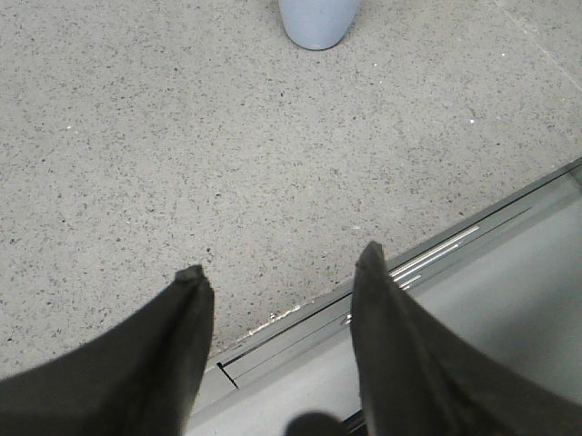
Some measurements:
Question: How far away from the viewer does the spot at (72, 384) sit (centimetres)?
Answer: Estimated at 6.6 centimetres.

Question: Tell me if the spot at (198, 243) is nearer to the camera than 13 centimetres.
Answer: No.

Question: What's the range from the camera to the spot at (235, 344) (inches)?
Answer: Its depth is about 11.0 inches.

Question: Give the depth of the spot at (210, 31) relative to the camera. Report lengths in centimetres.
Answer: The spot at (210, 31) sits about 39.0 centimetres away.

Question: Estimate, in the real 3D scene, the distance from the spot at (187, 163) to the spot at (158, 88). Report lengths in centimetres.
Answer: 7.5 centimetres

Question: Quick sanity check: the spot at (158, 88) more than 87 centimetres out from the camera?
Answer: No.

